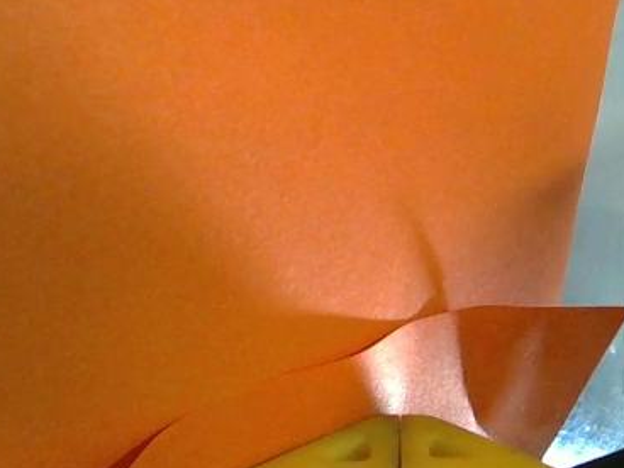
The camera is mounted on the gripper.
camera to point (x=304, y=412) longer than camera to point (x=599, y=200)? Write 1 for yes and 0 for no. 0
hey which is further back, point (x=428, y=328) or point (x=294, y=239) point (x=428, y=328)
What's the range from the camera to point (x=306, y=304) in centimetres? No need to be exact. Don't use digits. eight centimetres
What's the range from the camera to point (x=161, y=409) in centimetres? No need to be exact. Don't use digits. seven centimetres
